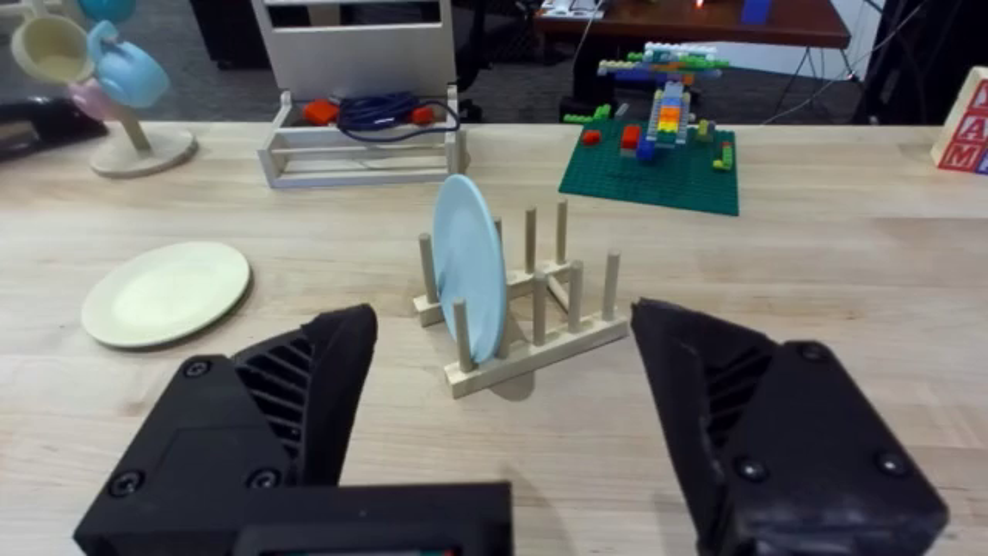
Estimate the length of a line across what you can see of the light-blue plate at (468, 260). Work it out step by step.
Real span ≈ 11.1 cm
Opposite edges: (455, 174), (483, 361)
Span in the image = √((483 − 455)² + (361 − 174)²) = 189 px
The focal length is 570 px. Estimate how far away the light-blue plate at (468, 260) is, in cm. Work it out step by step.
Distance from the camera = focal length × real span ÷ span in the image = 570 × 11.1 ÷ 189 = 33.5 cm
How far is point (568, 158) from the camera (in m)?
0.579
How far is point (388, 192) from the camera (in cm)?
53.7
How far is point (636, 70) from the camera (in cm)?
53.4
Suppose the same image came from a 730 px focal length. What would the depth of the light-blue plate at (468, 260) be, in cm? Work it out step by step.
Distance from the camera = focal length × real span ÷ span in the image = 730 × 11.1 ÷ 189 = 42.9 cm
